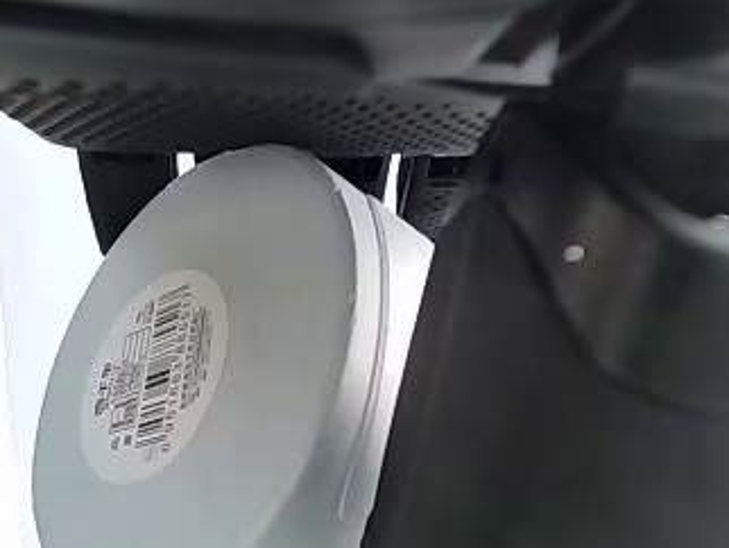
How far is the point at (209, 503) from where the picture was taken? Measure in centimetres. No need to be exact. 7 centimetres
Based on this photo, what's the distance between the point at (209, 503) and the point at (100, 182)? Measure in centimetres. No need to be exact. 7 centimetres
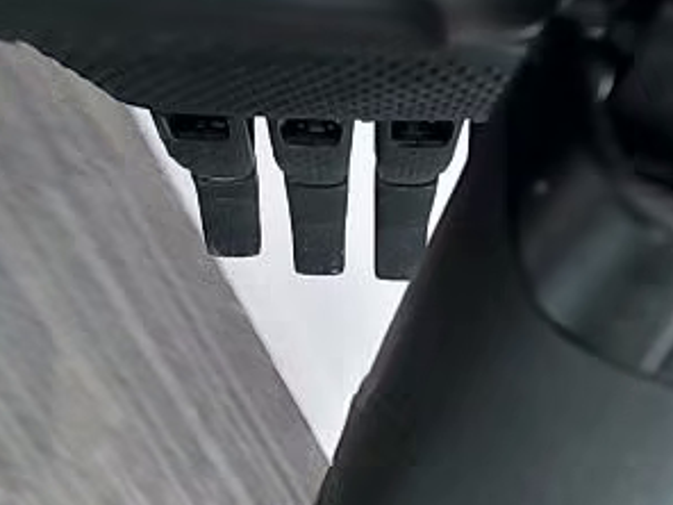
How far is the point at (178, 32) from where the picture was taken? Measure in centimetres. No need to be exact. 6 centimetres
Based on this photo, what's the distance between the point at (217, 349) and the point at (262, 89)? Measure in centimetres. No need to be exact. 61 centimetres
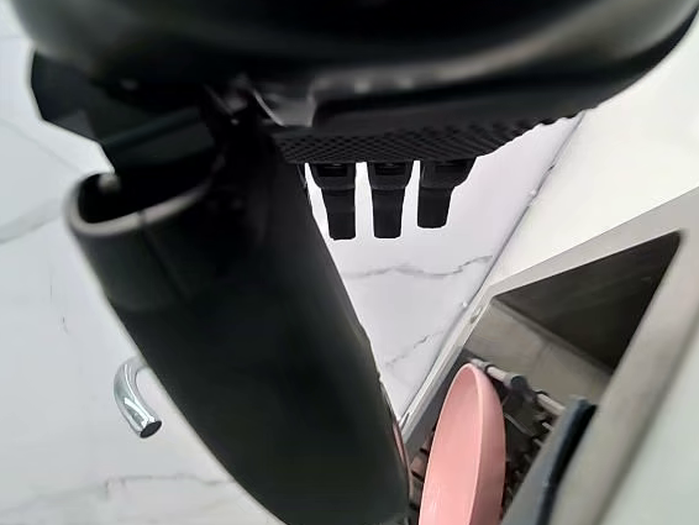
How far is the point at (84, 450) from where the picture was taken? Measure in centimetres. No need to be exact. 66 centimetres
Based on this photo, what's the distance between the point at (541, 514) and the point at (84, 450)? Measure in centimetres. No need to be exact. 79 centimetres
